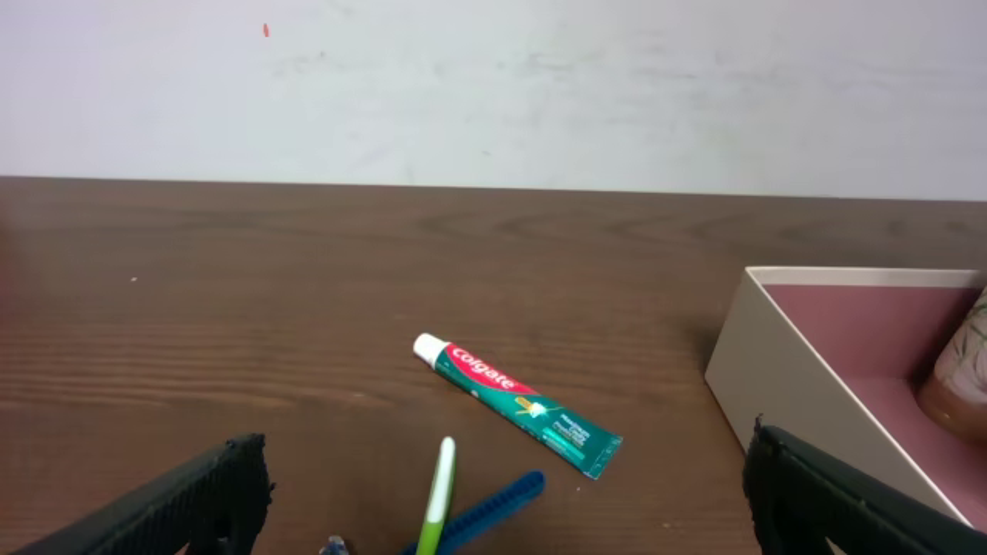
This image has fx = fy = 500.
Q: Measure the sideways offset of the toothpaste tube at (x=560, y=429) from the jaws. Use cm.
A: 3.7cm to the right
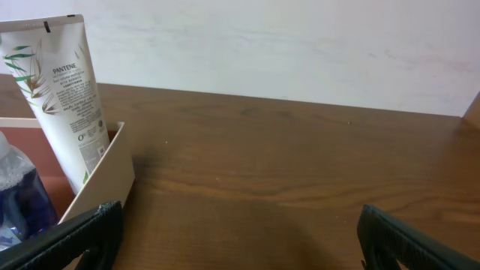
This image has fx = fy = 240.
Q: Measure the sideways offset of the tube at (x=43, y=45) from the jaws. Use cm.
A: 16.0cm to the left
